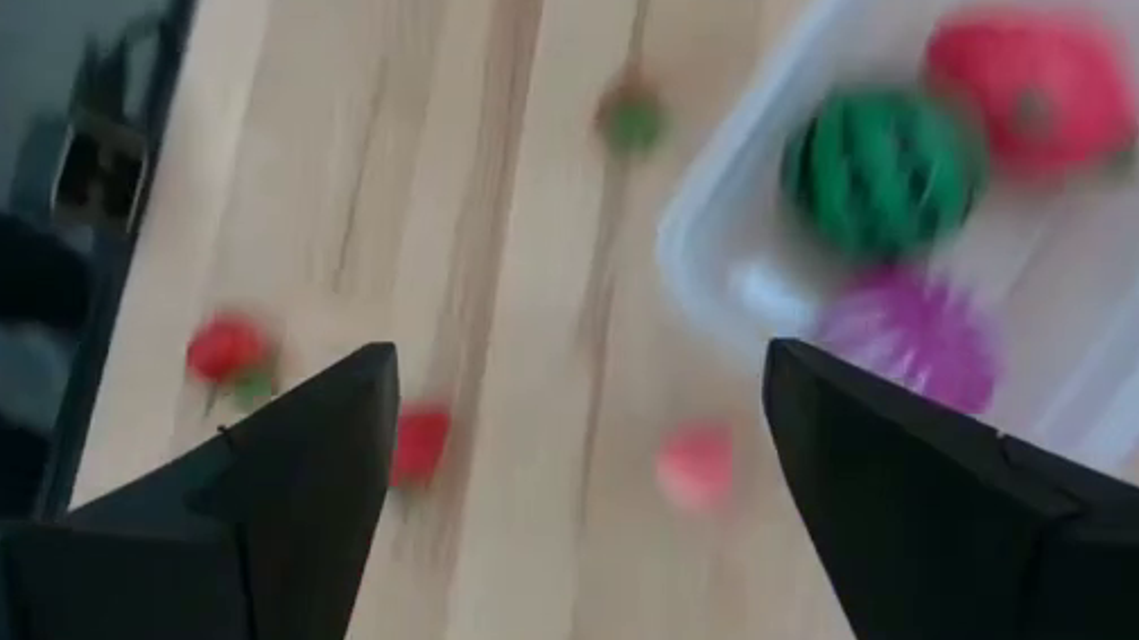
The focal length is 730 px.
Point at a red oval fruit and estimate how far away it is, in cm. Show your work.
Pixel: (1027, 62)
Edges: (1031, 10), (1031, 175)
Span in the image = 175 - 10 = 165 px
Physical span ~ 5.3 cm
Distance = focal length * physical span / span in the image = 730 * 5.3 / 165 = 23.4 cm
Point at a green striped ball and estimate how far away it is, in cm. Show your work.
Pixel: (884, 163)
Edges: (818, 111), (947, 231)
Span in the image = sqrt((947 - 818)**2 + (231 - 111)**2) = 176 px
Physical span ~ 5.4 cm
Distance = focal length * physical span / span in the image = 730 * 5.4 / 176 = 22.4 cm
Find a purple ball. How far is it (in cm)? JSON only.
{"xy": [905, 329], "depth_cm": 22.4}
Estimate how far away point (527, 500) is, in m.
0.282
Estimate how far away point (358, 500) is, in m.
0.086
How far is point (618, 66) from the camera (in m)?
0.313
